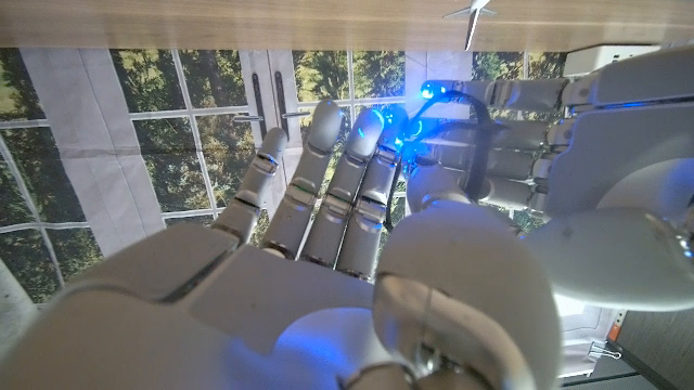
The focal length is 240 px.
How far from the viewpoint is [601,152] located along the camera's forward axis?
12.4 cm

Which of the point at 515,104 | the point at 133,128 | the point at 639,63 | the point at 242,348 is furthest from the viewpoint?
the point at 133,128

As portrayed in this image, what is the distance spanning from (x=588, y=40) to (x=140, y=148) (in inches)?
34.69

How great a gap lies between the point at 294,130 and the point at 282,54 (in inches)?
5.15

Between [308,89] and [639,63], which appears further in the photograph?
[308,89]

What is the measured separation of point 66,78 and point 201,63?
241 millimetres

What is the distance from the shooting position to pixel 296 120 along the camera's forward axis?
50.4 cm

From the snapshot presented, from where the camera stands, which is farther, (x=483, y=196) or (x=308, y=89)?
(x=308, y=89)

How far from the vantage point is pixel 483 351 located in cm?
4.5

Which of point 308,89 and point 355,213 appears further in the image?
point 308,89

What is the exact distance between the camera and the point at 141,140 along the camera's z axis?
1.605 feet

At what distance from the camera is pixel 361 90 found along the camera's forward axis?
501mm

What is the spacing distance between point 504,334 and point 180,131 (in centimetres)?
60.3

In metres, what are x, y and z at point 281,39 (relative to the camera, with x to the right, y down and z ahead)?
(-0.114, -0.248, 0.396)

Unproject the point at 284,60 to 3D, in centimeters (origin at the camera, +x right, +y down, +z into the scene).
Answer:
(-12.9, -25.8, 47.0)

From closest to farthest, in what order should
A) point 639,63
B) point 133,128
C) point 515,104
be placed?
point 639,63 < point 515,104 < point 133,128

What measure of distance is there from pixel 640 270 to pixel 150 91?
0.659 meters

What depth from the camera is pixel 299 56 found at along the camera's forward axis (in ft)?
1.548

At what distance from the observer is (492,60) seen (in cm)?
51.6

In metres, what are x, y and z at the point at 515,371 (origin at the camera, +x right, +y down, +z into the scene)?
(0.029, 0.028, 0.043)

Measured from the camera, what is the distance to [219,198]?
53.9 cm

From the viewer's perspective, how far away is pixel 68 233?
53.4cm

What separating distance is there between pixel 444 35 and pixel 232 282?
0.461m
